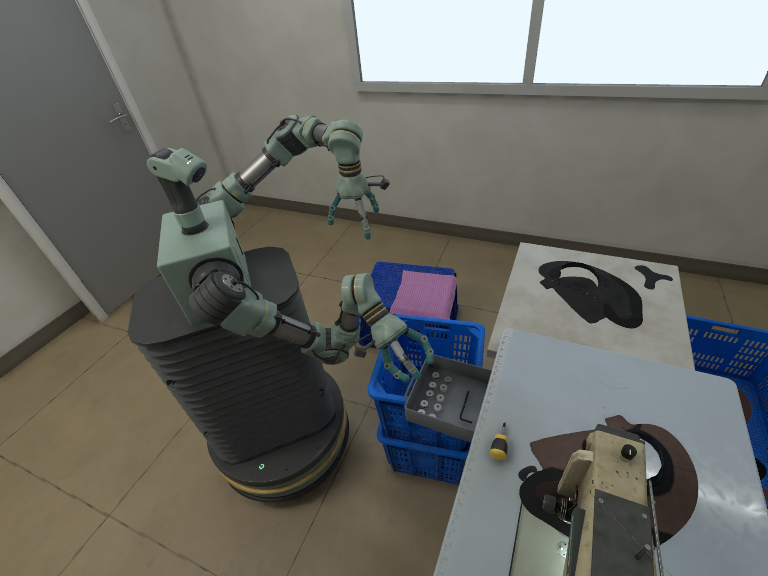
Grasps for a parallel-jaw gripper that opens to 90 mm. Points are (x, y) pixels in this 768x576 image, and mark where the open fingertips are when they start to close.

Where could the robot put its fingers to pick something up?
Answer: [[486, 445], [511, 452]]

